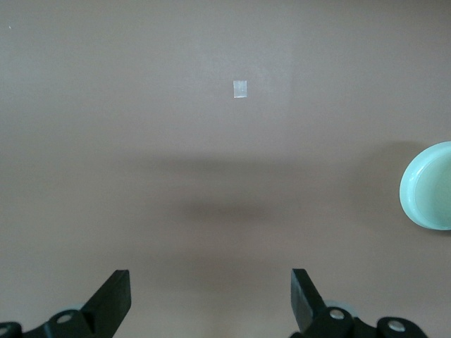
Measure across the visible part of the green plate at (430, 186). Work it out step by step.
Actual size: about 15.5 cm
Edges: (424, 150), (424, 227)
Size in pixels = 227 - 150 = 77 px
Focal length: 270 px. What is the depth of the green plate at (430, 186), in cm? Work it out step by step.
Distance = focal length * actual size / size in pixels = 270 * 15.5 / 77 = 54.4 cm
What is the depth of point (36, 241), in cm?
57.8
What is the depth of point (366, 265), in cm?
57.1
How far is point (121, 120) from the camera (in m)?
0.518
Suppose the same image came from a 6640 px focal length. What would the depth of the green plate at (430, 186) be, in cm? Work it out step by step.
Distance = focal length * actual size / size in pixels = 6640 * 15.5 / 77 = 1336.6 cm
